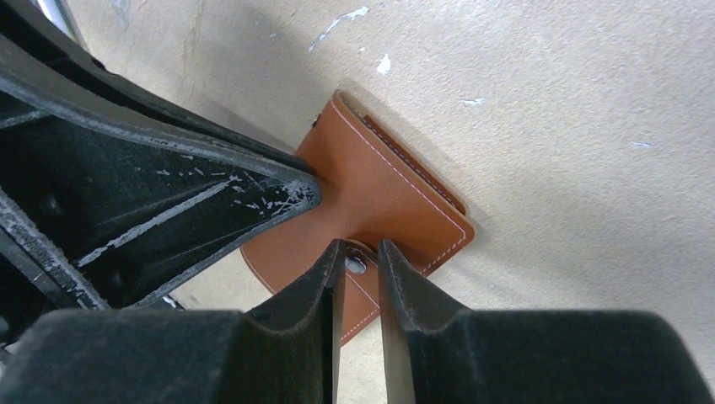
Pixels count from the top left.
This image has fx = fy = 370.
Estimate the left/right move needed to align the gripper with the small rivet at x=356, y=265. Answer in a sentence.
The sideways correction needed to align the end effector with the small rivet at x=356, y=265 is 2 millimetres to the left.
